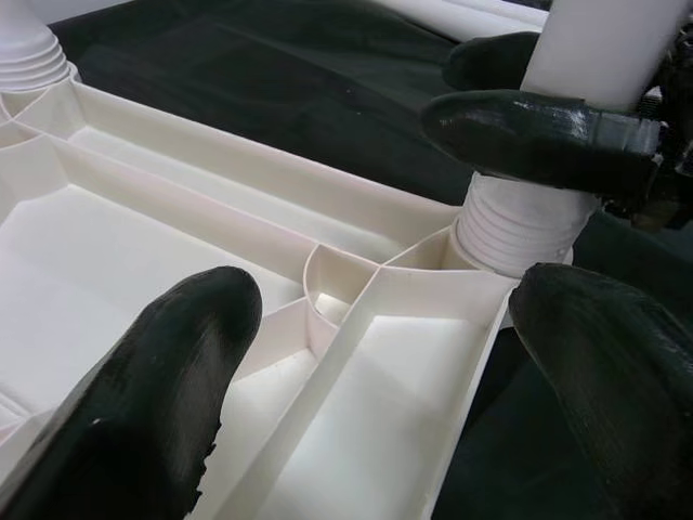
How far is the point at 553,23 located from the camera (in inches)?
5.15

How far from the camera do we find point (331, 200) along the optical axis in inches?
10.60

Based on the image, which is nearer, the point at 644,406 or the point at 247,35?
the point at 644,406

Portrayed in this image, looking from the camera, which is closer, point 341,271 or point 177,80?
point 341,271

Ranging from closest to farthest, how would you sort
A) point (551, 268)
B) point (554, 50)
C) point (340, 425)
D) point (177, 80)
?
1. point (551, 268)
2. point (554, 50)
3. point (340, 425)
4. point (177, 80)

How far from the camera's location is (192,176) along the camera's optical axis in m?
0.304

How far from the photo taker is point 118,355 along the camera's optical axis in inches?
2.49

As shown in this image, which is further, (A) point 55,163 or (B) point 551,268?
(A) point 55,163

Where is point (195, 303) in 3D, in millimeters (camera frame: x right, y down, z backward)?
(-27, 8, -77)

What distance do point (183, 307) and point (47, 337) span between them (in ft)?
0.635

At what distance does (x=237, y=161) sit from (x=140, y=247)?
0.082 m

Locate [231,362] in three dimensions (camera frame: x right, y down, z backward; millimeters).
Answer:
(-24, 21, -87)

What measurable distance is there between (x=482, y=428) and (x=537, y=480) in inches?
1.18

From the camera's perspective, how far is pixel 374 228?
265 mm

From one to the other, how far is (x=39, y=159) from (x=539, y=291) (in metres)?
0.304

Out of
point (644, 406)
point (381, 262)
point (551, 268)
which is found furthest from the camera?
point (381, 262)

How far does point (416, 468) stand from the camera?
171 mm

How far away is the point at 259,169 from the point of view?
0.929 feet

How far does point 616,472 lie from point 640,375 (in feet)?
0.055

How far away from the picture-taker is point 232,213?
237mm

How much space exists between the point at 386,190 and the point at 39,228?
0.697 feet

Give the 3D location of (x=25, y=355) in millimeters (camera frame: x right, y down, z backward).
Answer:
(-160, 49, -212)

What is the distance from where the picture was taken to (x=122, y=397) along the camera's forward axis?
57 millimetres
